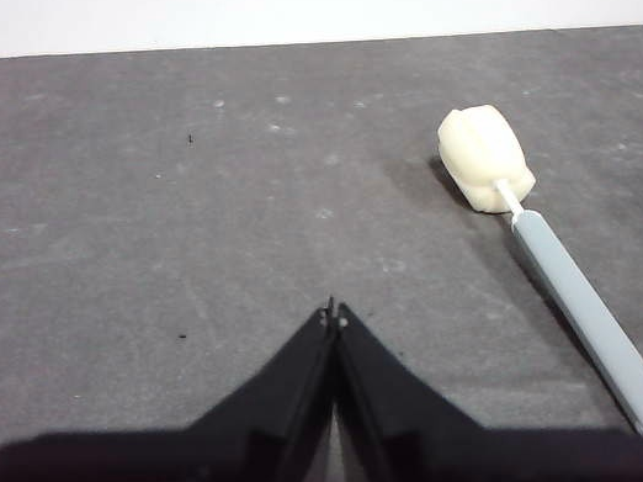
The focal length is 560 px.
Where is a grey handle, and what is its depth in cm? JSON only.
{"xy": [634, 383], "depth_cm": 25.2}
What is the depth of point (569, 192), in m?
0.423
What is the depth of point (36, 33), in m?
0.674
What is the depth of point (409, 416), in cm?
8.2
